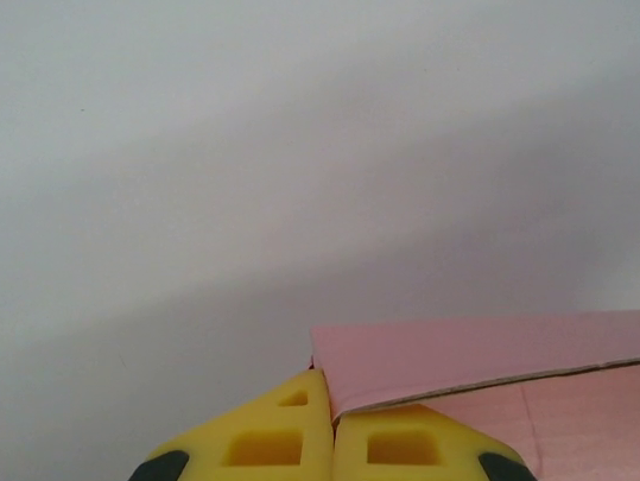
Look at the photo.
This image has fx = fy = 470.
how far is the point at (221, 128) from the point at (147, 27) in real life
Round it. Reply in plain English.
The actual distance between the point at (147, 27) and the point at (221, 128) is close to 9cm.

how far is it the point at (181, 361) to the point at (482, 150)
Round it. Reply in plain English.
The direct distance between the point at (181, 361) and the point at (482, 150) works out to 19cm.

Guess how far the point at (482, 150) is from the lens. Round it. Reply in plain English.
Along the camera's viewing axis, the point at (482, 150) is 25cm out.

